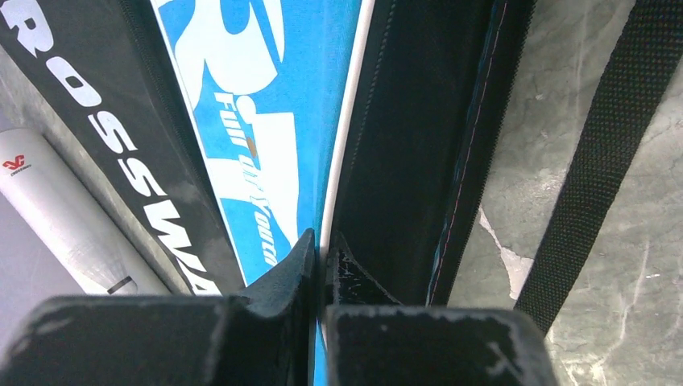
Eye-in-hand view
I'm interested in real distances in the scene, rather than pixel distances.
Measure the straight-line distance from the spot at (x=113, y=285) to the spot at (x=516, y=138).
Approximately 41.9 cm.
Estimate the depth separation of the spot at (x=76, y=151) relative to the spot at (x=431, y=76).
Approximately 23.5 cm.
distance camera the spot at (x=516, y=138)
Approximately 14.8 cm.
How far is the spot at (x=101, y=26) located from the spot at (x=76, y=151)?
Approximately 21.5 cm.
